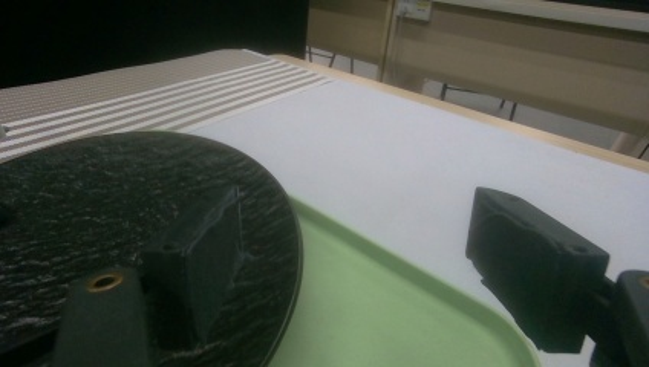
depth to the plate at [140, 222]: 22.7 cm
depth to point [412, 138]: 39.1 cm
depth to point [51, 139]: 33.2 cm
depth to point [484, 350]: 17.8 cm
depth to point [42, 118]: 36.8 cm
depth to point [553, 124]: 151.7 cm
